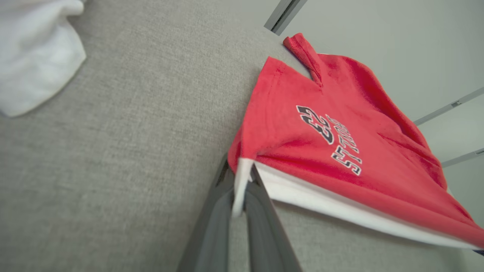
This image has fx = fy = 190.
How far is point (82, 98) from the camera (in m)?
0.089
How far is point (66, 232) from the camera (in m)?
0.067
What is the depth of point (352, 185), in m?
0.146
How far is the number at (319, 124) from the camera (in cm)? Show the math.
Actual size ≈ 4.5 cm
Edge pixels: (298, 105), (334, 137)
Apparent size = sqrt((334 - 298)^2 + (137 - 105)^2) = 48 px
Distance from the camera = focal length * actual size / apparent size = 190 * 4.5 / 48 = 17.8 cm
